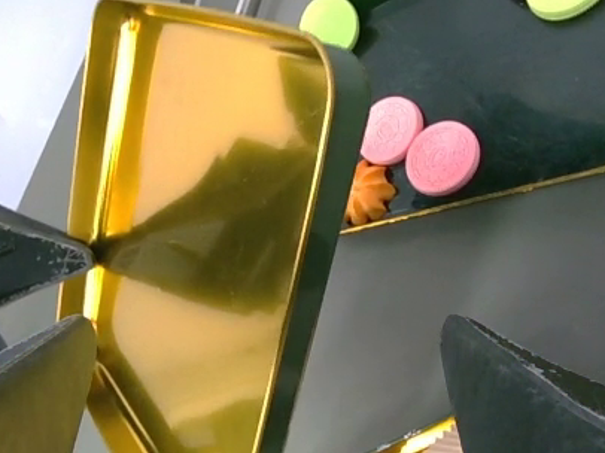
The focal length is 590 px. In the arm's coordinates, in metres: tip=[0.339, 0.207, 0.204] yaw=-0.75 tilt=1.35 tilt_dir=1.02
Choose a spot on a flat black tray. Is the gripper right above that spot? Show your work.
Flat black tray: at (520, 66)
Where the gripper would land: (520, 407)
Offset right in the image ≈ 0.032 m
Offset up in the image ≈ 0.184 m
Image right, in the arm's axes = (cos(yaw), sin(yaw)) = (cos(-0.75), sin(-0.75)) = (0.732, -0.682)
Image up, in the arm's axes = (-sin(yaw), cos(yaw)) = (0.682, 0.732)
Move = offset right · image right + offset up · image up = 0.032 · (0.732, -0.682) + 0.184 · (0.682, 0.732) = (0.149, 0.113) m
New position = tip + move = (0.339, 0.207) + (0.149, 0.113) = (0.488, 0.320) m
Distance to move = √(0.149² + 0.113²) = 0.187 m
Lined up (within 0.02 m)? 0.187 ≥ 0.02, so no
